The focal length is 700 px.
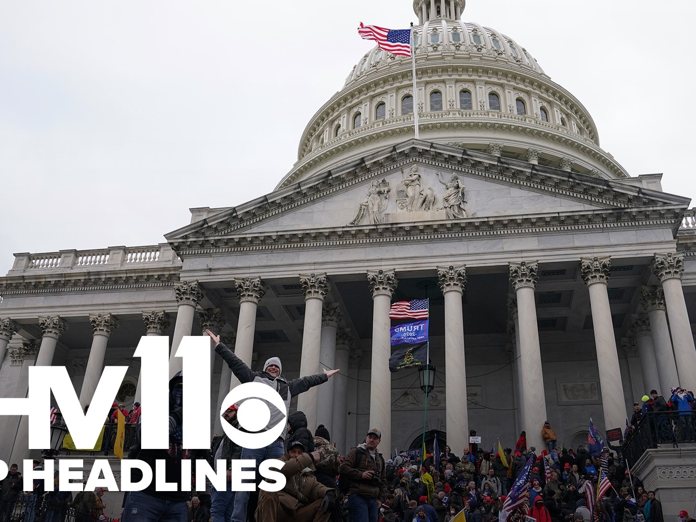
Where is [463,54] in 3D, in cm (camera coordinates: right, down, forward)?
(943, -1691, 5686)

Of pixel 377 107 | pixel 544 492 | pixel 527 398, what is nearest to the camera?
pixel 544 492

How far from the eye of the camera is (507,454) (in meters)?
25.6

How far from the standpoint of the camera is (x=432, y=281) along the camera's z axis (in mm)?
31835

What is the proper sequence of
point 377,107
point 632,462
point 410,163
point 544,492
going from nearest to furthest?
point 544,492 → point 632,462 → point 410,163 → point 377,107

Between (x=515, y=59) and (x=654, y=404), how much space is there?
44.8 meters

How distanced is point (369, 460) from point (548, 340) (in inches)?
1099

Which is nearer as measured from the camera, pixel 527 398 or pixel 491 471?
pixel 491 471

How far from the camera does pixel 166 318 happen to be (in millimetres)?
34109

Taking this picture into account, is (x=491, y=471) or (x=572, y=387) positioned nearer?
(x=491, y=471)

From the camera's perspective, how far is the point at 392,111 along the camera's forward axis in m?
54.5

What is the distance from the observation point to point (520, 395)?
28.2 m

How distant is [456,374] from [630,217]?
9.53 meters

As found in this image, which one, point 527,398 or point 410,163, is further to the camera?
point 410,163

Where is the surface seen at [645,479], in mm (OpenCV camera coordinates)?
(8206, 6032, 19095)

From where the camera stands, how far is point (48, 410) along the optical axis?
14.8 metres

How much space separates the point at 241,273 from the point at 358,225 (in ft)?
18.0

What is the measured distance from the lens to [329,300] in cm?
3120

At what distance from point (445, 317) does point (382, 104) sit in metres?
32.8

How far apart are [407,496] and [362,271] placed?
1331 centimetres

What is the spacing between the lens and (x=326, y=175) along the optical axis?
100 feet

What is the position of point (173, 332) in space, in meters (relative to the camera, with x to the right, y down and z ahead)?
(-9.21, 3.76, 36.90)

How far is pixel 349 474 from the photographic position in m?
9.61
